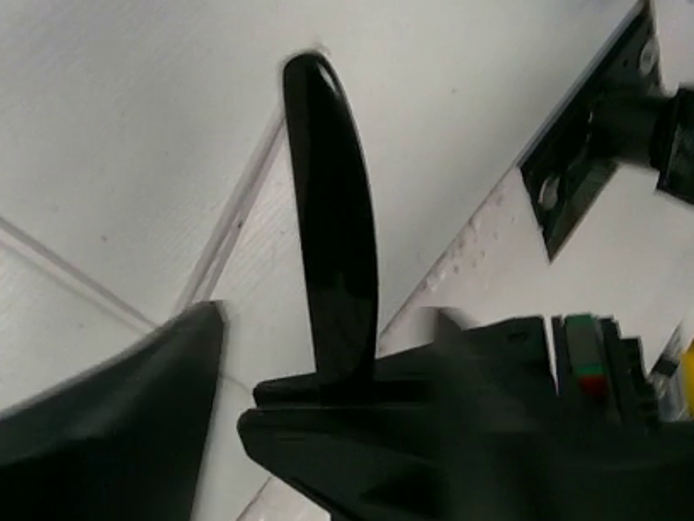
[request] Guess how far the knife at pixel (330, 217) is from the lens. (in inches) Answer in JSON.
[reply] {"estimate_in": 5.2}
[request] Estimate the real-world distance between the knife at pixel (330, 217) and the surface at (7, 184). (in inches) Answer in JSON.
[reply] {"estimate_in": 6.7}
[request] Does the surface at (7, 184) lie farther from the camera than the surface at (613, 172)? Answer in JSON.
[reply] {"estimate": false}
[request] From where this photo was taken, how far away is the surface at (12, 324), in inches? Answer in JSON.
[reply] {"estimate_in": 10.5}
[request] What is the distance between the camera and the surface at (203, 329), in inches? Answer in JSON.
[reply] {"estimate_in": 5.4}
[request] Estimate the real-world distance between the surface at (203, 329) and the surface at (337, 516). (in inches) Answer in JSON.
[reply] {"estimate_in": 2.7}
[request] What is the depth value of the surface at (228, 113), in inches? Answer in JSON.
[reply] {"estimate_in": 12.0}
